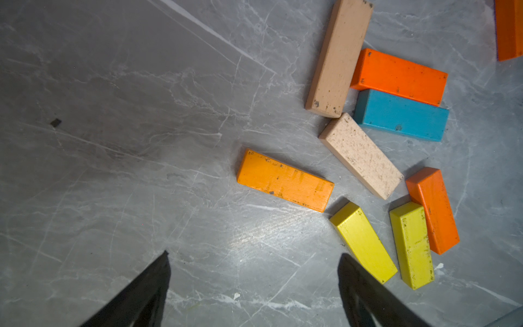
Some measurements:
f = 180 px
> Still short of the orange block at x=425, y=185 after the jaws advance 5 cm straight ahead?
yep
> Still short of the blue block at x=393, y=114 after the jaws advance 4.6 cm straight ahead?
yep
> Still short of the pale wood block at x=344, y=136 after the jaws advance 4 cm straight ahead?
yep
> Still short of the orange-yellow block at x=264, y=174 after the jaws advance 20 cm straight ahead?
nope
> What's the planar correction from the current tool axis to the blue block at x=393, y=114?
right by 124 mm, up by 49 mm
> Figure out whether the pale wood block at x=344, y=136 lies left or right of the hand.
right
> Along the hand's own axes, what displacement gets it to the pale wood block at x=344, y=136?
right by 78 mm, up by 33 mm, forward by 91 mm
